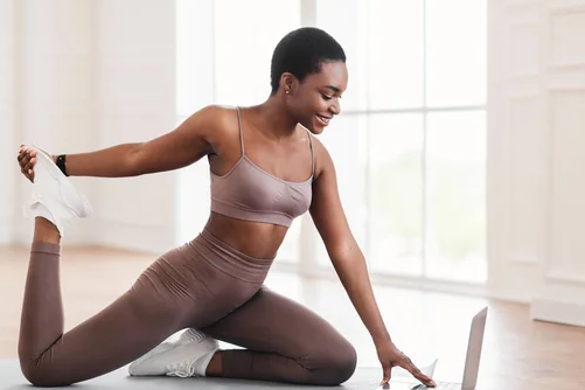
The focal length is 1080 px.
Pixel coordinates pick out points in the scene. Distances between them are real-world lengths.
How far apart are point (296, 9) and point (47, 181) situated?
3.67m

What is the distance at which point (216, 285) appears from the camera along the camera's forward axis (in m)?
2.94

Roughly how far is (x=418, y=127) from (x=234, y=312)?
2789mm

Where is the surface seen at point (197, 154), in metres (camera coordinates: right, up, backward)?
(-0.26, 0.11, -2.95)

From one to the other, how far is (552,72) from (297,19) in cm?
228

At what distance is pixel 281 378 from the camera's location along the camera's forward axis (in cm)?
308

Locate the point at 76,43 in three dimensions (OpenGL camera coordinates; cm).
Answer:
(-161, 113, -810)

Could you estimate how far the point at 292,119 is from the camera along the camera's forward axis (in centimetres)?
293

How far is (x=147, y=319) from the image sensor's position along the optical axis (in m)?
2.91

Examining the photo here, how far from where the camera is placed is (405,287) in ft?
18.4

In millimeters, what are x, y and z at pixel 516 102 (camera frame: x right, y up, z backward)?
(1070, 443, -5152)

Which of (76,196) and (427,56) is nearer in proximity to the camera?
(76,196)

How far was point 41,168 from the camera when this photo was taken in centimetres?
295

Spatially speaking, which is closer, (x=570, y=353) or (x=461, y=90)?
(x=570, y=353)

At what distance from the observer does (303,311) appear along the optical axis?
309 centimetres

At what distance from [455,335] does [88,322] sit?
168cm

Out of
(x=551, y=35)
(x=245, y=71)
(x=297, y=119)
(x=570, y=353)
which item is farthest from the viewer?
(x=245, y=71)

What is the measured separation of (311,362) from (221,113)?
2.42 ft

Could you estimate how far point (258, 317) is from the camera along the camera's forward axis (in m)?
3.05

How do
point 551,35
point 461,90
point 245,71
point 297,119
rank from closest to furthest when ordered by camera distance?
point 297,119 < point 551,35 < point 461,90 < point 245,71

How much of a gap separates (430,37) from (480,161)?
27.7 inches

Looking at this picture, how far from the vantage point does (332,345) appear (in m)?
3.02
